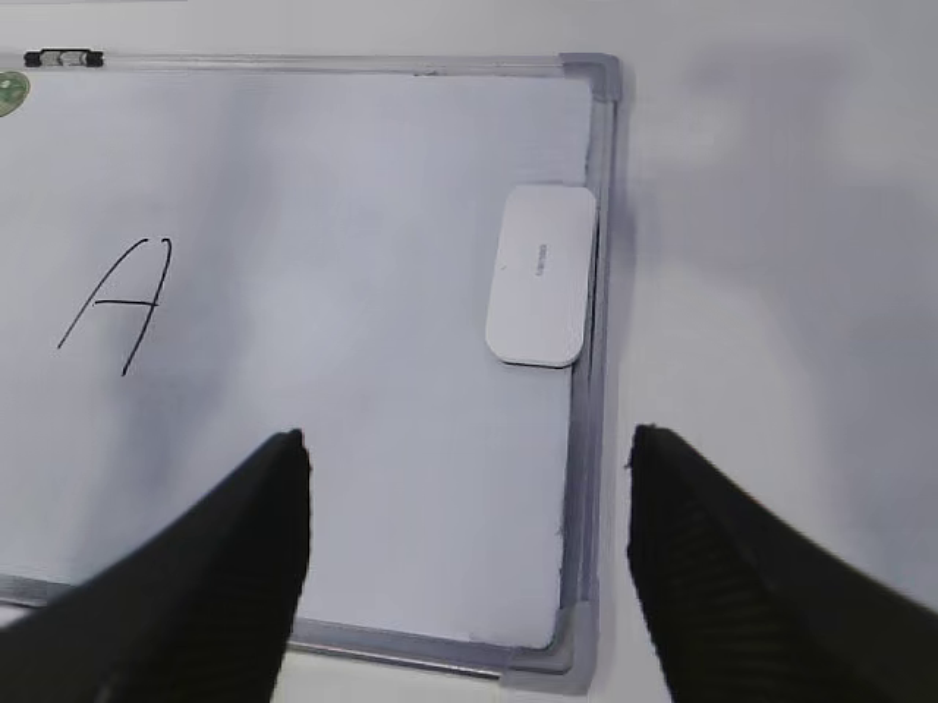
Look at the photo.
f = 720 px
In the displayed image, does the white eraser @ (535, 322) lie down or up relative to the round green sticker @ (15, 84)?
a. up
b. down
b
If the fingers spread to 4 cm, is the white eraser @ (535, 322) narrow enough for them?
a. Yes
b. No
b
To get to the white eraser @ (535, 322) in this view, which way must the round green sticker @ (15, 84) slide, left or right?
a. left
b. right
b
